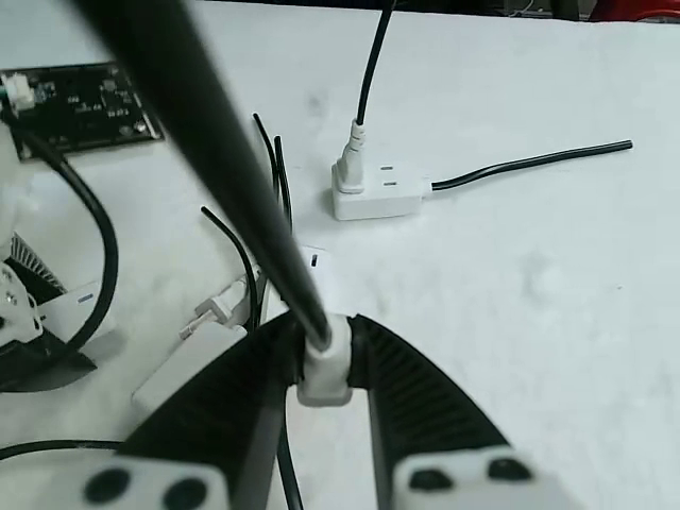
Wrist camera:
<question>Judging from the image, how far is point 462,80 from the white plug at 322,372? Tell me briefly.</question>
<answer>It comes to 28.0 centimeters.</answer>
<question>Which one's further back, point 202,226 or the white plug at 322,372? Tell me briefly.</question>
<answer>That would be point 202,226.</answer>
<question>distance from camera to point 26,447? Tell me briefly.</question>
<answer>The camera is 21.2 centimeters from point 26,447.</answer>
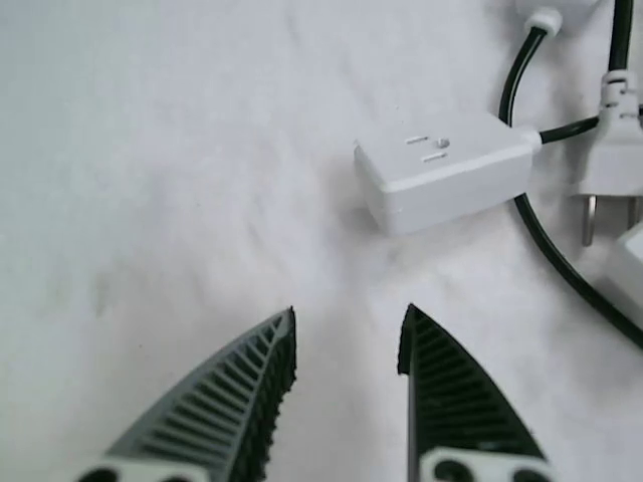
<question>Judging from the image, how far is the table at 152,151 from the socket at 442,171? Tell me briefly.</question>
<answer>It comes to 11.0 centimeters.</answer>
<question>Which one's further back, the socket at 442,171 or the table at 152,151? Tell me briefly.</question>
<answer>That would be the table.</answer>
<question>distance from camera to point 531,312? Tell me briefly.</question>
<answer>The camera is 13.1 centimeters from point 531,312.</answer>
